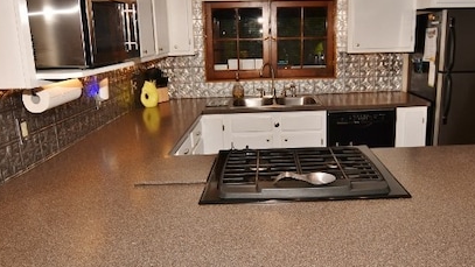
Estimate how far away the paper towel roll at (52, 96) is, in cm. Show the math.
Opposite edges: (23, 104), (82, 87)
True span ~ 29.6 cm
Span in pixels = sqrt((82 - 23)**2 + (104 - 87)**2) = 61 px
Focal length ~ 370 px
Depth = focal length * true span / span in pixels = 370 * 29.6 / 61 = 179.5 cm
